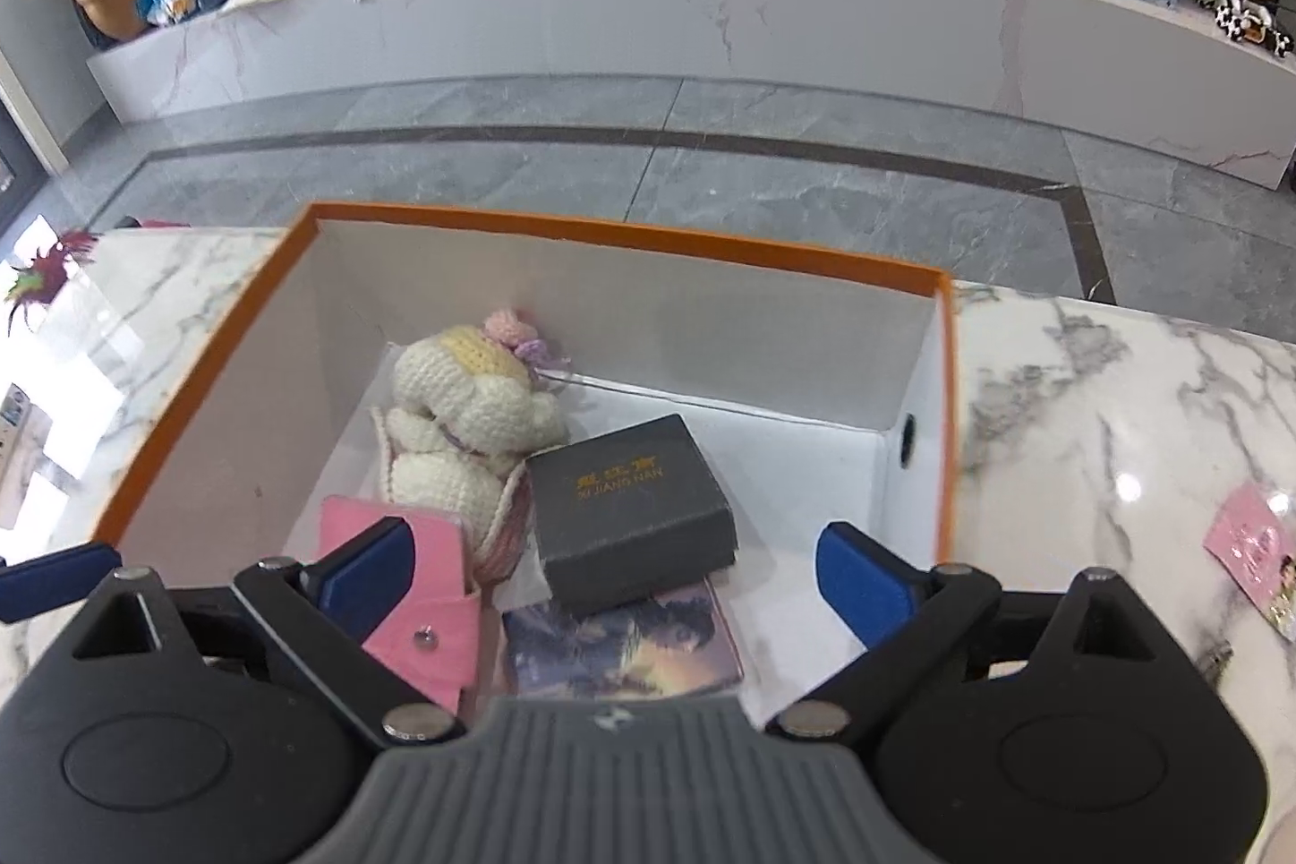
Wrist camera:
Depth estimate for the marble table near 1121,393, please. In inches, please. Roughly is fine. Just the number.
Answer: 12
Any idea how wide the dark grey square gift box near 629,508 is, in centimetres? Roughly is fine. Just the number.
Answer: 7
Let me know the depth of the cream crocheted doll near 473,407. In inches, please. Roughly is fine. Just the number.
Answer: 11
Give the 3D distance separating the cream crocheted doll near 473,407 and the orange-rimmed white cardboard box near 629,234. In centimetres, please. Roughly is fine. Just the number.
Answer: 10
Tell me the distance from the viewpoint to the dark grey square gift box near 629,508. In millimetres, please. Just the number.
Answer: 252
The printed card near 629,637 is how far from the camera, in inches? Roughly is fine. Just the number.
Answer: 10
